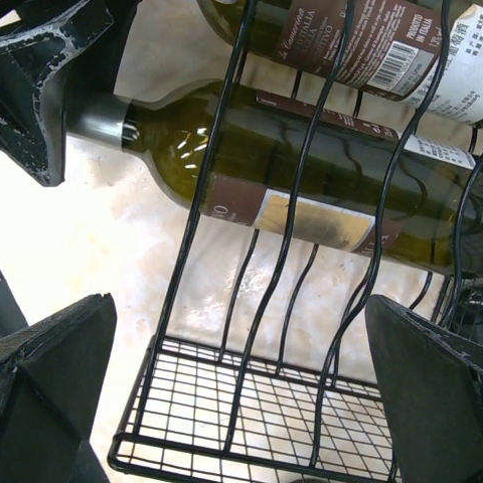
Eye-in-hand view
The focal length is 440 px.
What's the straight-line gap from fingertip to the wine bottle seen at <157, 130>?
I estimate 4.6 in.
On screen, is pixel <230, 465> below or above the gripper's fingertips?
In the frame, pixel <230, 465> is below the gripper's fingertips.
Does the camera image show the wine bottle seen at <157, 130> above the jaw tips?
Yes.
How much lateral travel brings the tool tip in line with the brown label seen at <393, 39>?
Probably 3.0 in right.
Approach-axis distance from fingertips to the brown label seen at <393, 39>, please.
Roughly 5.3 in.
